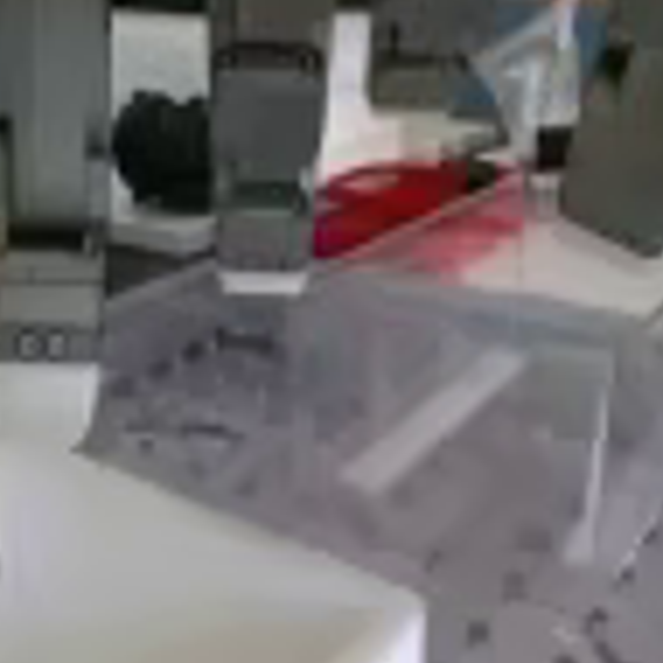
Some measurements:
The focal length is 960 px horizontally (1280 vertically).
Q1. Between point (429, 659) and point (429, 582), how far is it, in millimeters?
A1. Somewhere around 33 mm.

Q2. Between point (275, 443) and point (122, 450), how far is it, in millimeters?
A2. Somewhere around 61 mm.

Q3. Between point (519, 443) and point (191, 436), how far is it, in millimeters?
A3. Somewhere around 152 mm.

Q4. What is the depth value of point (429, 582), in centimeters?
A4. Somewhere near 28.3 cm.

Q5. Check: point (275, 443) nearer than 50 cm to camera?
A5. Yep

